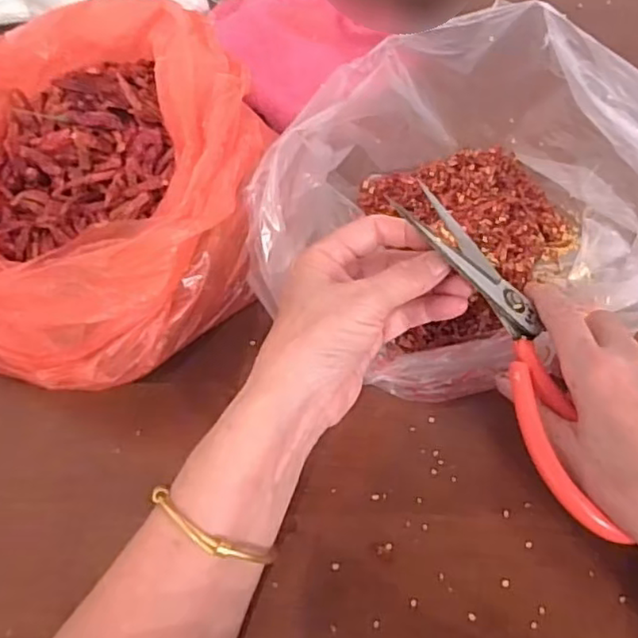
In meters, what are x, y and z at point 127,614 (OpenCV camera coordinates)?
(-0.074, 0.121, 0.289)

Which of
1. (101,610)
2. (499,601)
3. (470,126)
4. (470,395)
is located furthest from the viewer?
(470,126)

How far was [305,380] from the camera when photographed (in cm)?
29.5

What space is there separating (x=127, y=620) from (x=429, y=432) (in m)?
0.178

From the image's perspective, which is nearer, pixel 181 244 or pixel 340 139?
pixel 181 244

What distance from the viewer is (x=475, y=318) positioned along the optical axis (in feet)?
1.256

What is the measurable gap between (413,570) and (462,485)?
0.052 meters

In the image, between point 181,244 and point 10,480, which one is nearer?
point 181,244

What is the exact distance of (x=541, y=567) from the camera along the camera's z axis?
332mm

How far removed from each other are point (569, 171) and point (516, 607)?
26.5cm

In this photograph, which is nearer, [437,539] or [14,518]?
[437,539]

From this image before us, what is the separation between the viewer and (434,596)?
13.28 inches

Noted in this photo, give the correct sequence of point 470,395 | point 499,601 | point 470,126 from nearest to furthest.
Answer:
point 499,601 → point 470,395 → point 470,126

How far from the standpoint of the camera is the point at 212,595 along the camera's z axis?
30.0cm

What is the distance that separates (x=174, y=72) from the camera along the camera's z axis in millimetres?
361

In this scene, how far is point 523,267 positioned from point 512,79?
126 millimetres

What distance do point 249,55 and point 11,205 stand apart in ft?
0.656

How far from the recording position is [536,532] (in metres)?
0.339

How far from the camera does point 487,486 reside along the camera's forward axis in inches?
14.01

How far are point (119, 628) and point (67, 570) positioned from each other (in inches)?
4.12

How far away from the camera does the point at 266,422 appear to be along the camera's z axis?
0.963 ft

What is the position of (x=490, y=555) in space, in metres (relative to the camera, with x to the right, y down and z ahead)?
(0.096, 0.128, 0.341)

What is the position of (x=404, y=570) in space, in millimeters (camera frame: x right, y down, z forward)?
(50, 134, 346)
